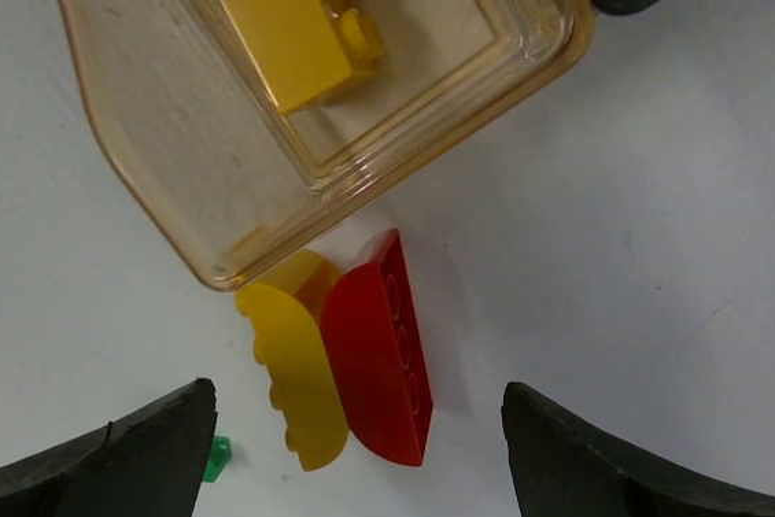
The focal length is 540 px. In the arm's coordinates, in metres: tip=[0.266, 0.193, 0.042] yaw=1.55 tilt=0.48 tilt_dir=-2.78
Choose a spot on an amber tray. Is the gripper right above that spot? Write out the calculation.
Amber tray: pixel (174, 165)
Going straight down, the gripper lands at: (358, 389)
Gap right in the picture ≈ -0.032 m
Gap up in the picture ≈ 0.064 m
Picture right, in the arm's axes = (cos(yaw), sin(yaw)) = (cos(1.55), sin(1.55)) = (0.021, 1.000)
Picture up, in the arm's axes = (-sin(yaw), cos(yaw)) = (-1.000, 0.021)
Move = gap right × picture right + gap up × picture up = -0.032 × (0.021, 1.000) + 0.064 × (-1.000, 0.021) = (-0.065, -0.031) m
Goal = tip + move = (0.266, 0.193) + (-0.065, -0.031) = (0.201, 0.162) m
Length of the move = √((-0.065)² + (-0.031)²) = 0.072 m
Lined up (within 0.02 m)? 0.072 ≥ 0.02, so no
